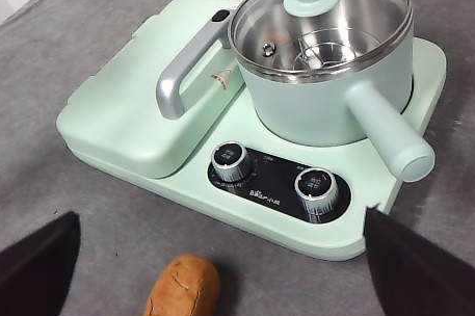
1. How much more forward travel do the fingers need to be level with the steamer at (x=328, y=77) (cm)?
24.4
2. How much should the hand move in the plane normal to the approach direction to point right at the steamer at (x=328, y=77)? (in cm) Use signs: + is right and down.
8.3, 3.4
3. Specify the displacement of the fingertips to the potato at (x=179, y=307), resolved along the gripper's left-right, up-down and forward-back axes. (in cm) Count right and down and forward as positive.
-3.3, 20.2, 18.2
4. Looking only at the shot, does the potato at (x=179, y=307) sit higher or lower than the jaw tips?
lower
